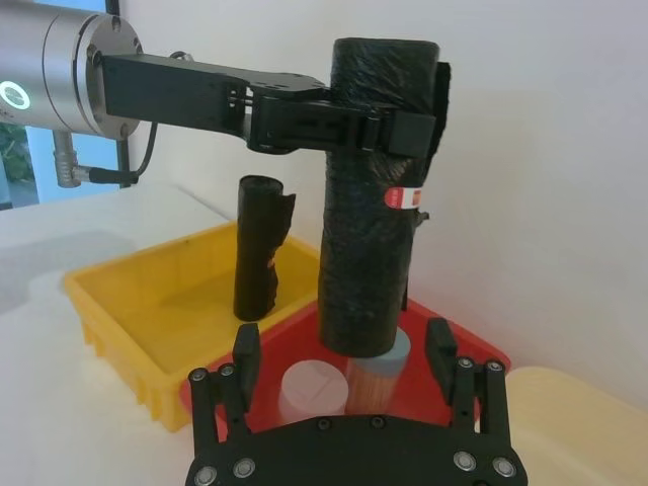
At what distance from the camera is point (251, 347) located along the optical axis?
156 millimetres

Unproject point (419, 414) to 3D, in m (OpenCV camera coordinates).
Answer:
(0.091, 0.166, 0.382)

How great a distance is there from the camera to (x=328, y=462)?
0.336 feet

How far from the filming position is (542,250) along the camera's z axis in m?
0.383

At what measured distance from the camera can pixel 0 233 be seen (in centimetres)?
52.9

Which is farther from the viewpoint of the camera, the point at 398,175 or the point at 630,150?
the point at 630,150

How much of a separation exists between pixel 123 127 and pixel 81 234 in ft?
1.425

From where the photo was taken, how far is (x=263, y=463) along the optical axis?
0.102 meters

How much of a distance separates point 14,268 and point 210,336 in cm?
26.2

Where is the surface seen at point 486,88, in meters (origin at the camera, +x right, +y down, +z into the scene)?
(0.152, -0.147, 0.375)

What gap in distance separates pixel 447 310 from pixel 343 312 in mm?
287

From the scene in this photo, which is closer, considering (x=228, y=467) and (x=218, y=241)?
(x=228, y=467)

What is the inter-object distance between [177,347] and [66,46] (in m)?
0.316

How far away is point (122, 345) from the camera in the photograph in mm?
319

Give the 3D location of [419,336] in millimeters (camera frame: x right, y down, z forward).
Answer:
(102, 102, 431)

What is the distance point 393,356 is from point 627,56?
295 millimetres

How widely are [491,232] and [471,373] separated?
29.9 centimetres

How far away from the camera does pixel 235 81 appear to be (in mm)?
169

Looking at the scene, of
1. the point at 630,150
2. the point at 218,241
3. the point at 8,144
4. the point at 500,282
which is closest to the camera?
the point at 630,150

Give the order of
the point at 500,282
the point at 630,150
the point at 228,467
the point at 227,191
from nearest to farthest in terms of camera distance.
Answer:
1. the point at 228,467
2. the point at 630,150
3. the point at 500,282
4. the point at 227,191

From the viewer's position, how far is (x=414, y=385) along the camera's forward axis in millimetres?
407

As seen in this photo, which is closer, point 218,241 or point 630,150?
point 630,150

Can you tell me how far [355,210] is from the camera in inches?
7.74
